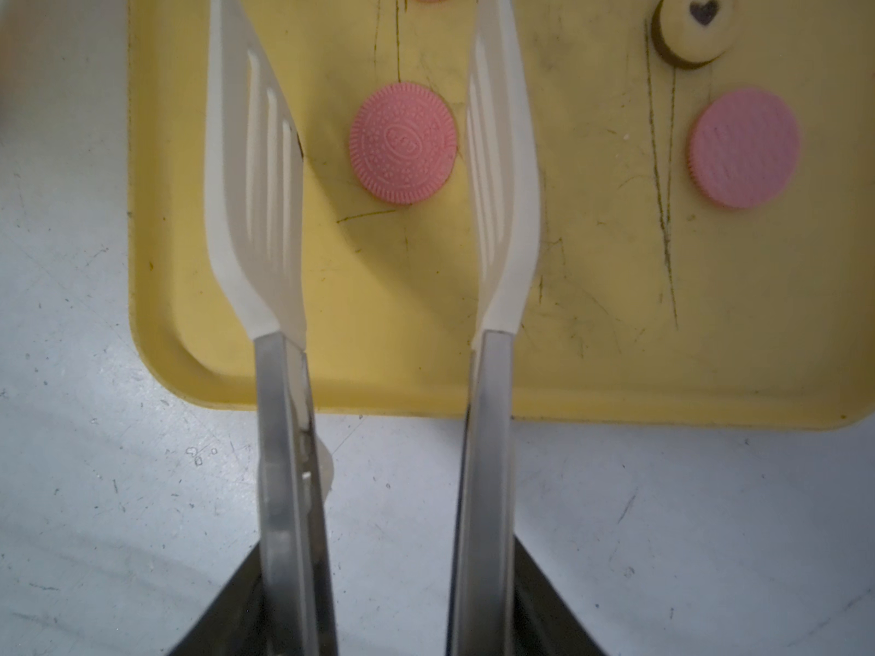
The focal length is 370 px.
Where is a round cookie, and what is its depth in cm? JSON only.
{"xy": [692, 25], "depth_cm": 14.3}
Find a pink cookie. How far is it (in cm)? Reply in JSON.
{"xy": [743, 146], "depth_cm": 14.9}
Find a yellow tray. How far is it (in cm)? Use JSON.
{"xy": [732, 317], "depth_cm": 15.7}
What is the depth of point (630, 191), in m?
0.153
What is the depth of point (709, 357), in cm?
15.8
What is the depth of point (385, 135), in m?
0.146
